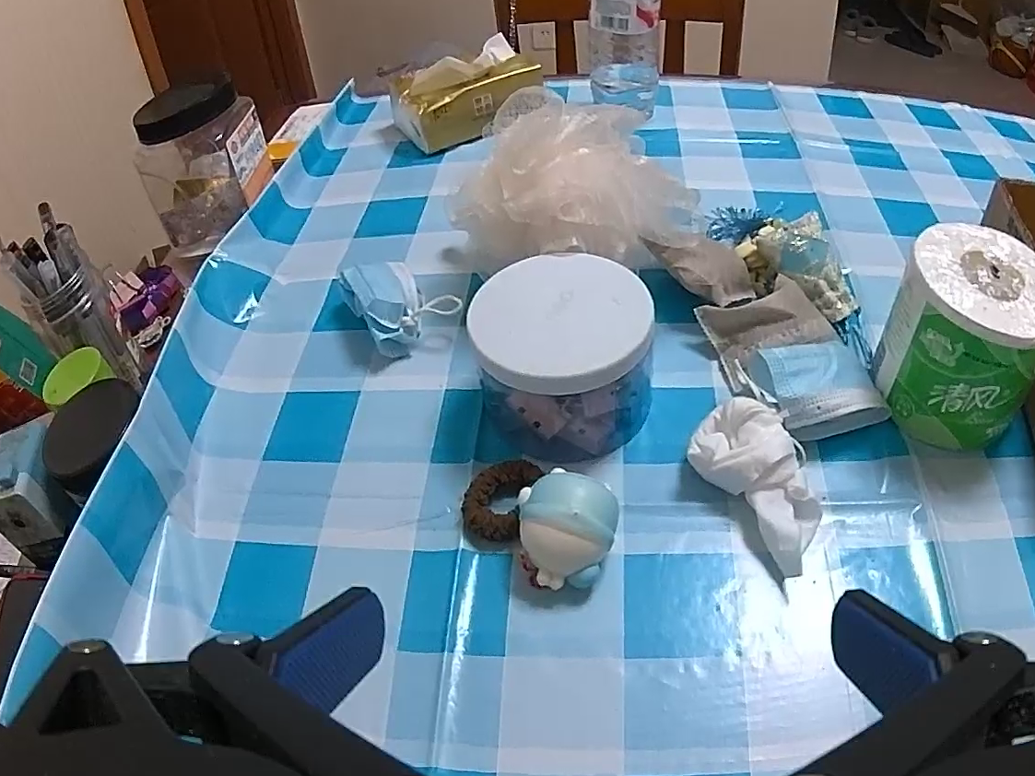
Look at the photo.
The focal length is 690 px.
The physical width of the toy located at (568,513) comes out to 4.5 cm.
